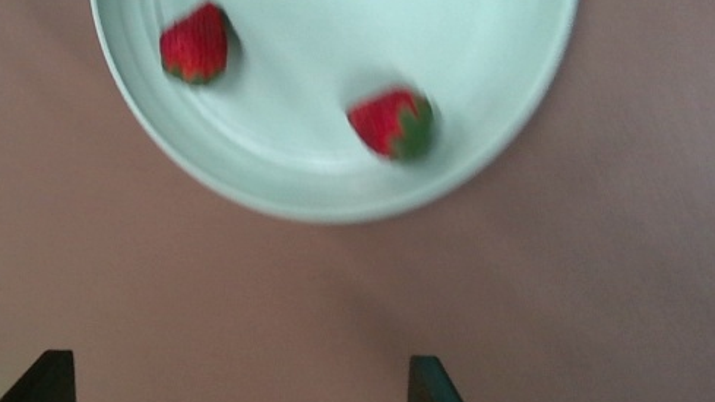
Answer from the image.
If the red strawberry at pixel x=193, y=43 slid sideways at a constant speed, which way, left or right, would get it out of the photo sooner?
left
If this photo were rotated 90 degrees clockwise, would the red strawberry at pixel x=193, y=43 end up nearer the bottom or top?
top
